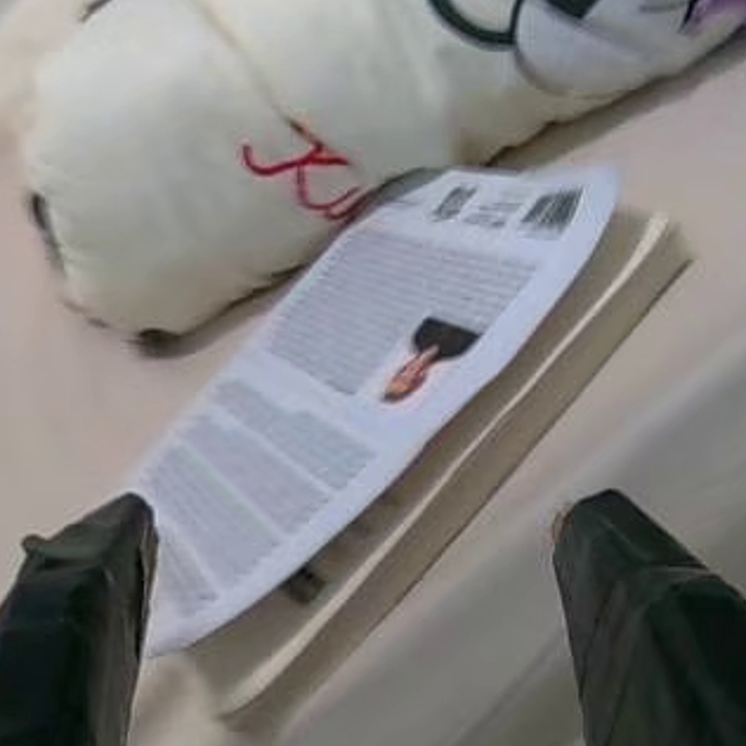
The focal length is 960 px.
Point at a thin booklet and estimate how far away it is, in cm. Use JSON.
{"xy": [305, 475], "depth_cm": 30.6}
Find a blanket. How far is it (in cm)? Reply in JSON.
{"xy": [284, 38], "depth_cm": 34.4}
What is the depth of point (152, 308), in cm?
41.7
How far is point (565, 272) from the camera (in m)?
0.277
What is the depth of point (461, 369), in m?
0.283
